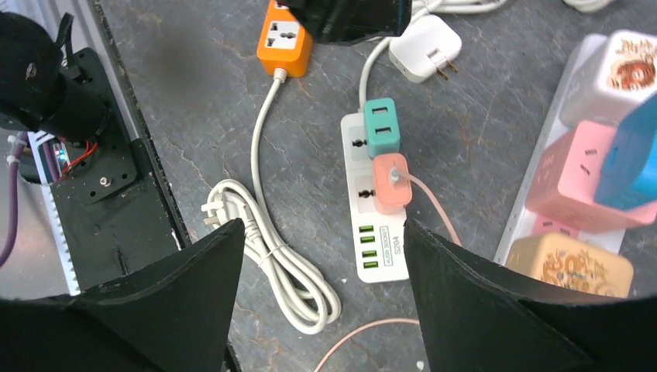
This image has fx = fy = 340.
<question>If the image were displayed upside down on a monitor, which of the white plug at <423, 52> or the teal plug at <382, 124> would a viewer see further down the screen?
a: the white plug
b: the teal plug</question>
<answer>a</answer>
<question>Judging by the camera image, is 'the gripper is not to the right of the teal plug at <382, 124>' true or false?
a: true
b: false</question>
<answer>a</answer>
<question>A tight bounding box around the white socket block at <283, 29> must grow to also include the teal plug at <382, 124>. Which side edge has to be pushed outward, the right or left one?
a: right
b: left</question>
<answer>a</answer>
